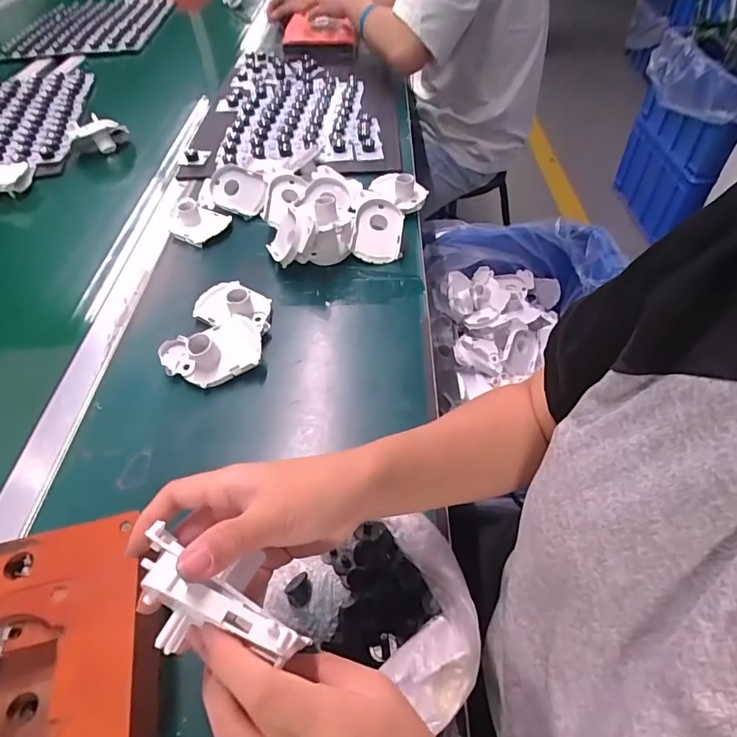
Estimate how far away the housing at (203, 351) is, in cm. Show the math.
Endpoints: (165, 373), (261, 336)
Actual size ≈ 10.8 cm
Size in pixels = √((261 − 165)² + (373 − 336)²) = 103 px
Focal length ≈ 480 px
Depth = focal length × actual size ÷ size in pixels = 480 × 10.8 ÷ 103 = 50.3 cm
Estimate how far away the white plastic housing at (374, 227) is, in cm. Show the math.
Endpoints: (378, 197), (378, 264)
Actual size ≈ 8.8 cm
Size in pixels = 264 − 197 = 67 px
Depth = focal length × actual size ÷ size in pixels = 480 × 8.8 ÷ 67 = 63.0 cm
